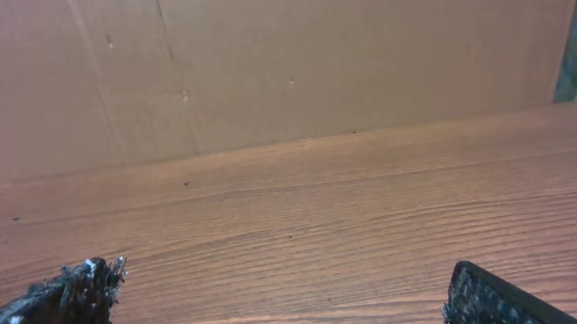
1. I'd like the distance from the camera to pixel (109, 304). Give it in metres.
0.09
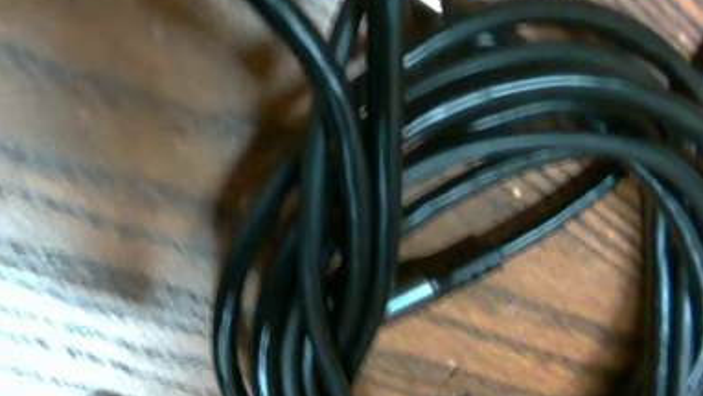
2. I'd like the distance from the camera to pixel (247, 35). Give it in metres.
0.10
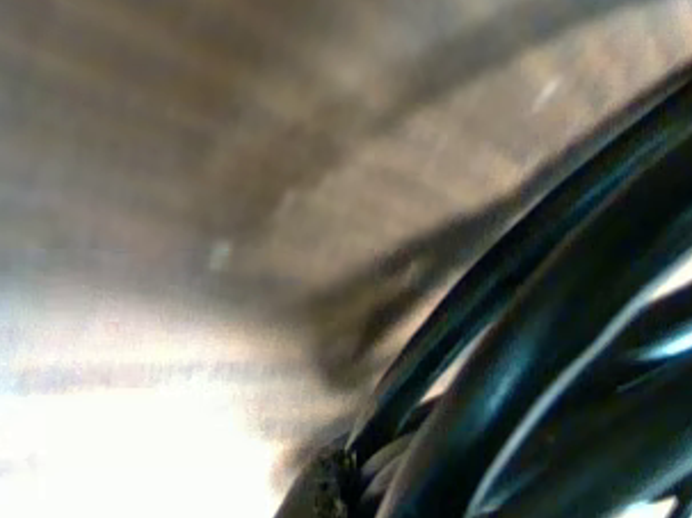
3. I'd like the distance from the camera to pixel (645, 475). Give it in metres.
0.07
